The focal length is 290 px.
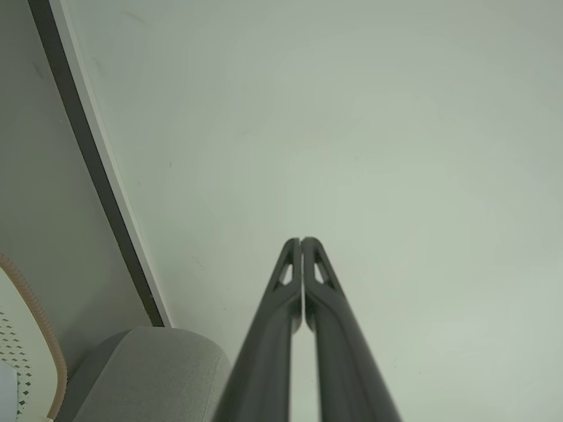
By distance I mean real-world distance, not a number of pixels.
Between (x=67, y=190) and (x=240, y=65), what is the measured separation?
0.457 m

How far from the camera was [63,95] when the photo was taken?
60.7 centimetres

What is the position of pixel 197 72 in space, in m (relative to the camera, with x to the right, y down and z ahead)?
(-0.161, -0.269, 0.572)

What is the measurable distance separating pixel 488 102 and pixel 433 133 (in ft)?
0.377

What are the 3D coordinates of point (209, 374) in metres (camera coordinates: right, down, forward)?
(-0.155, 0.350, 0.602)

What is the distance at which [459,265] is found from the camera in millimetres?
752

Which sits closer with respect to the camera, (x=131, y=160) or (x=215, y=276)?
(x=131, y=160)

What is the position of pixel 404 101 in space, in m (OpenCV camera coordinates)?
(0.246, -0.218, 0.565)

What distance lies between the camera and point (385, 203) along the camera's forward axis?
682 millimetres

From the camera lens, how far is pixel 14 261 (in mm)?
510

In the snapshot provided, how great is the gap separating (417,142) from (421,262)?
340 millimetres

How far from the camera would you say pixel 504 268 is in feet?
2.447

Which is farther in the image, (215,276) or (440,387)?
(440,387)

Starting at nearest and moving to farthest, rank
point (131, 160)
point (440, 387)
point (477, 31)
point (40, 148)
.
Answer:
point (477, 31)
point (40, 148)
point (131, 160)
point (440, 387)

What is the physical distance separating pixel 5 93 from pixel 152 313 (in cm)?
69.4

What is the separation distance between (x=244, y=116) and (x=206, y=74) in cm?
10.4

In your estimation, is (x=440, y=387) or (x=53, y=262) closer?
(x=53, y=262)

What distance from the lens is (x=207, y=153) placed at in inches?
25.77

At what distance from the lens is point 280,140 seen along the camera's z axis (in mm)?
626

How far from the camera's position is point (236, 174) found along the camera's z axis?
67.4 centimetres

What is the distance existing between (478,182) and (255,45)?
561 mm

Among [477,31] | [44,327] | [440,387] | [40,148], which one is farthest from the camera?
[440,387]

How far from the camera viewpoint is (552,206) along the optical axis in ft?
2.112
